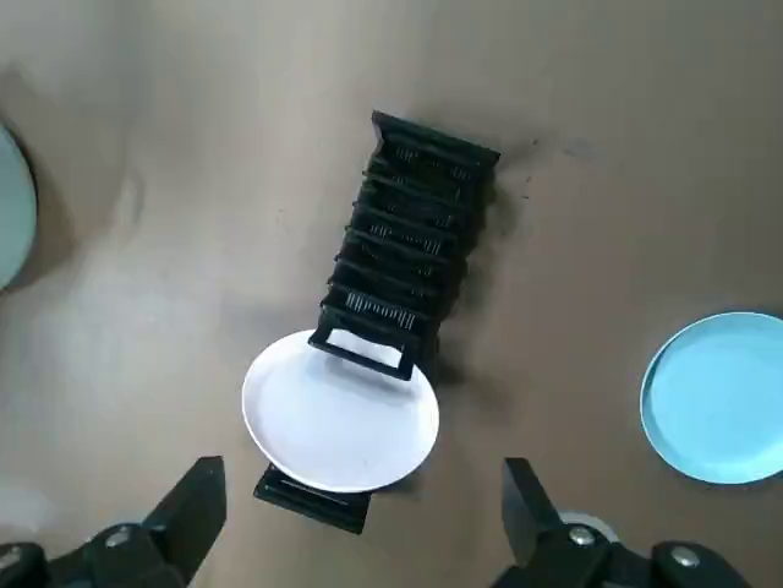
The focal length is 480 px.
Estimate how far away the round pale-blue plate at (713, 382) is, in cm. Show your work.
True span ≈ 18.0 cm
Edges: (712, 316), (712, 482)
Span in pixels = 482 − 316 = 166 px
Distance = focal length × true span / span in pixels = 480 × 18.0 / 166 = 52.0 cm
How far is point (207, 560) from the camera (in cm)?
59.0
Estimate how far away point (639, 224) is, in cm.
48.1
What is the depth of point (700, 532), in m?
0.525
